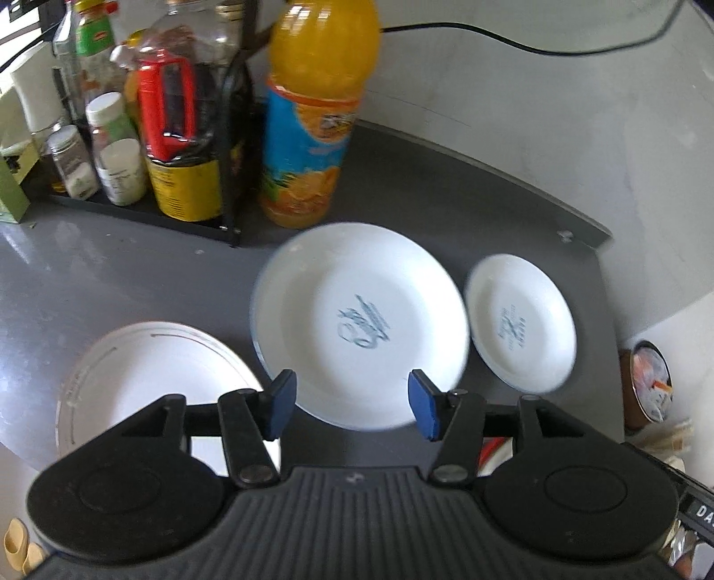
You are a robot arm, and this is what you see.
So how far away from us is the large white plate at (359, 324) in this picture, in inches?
about 12.6 in
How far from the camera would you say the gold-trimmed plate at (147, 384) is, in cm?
about 23.9 cm
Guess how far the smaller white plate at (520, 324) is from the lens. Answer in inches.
about 14.5 in
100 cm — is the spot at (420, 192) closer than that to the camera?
yes
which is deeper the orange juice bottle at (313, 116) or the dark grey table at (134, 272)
the dark grey table
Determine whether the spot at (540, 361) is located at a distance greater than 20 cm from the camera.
yes
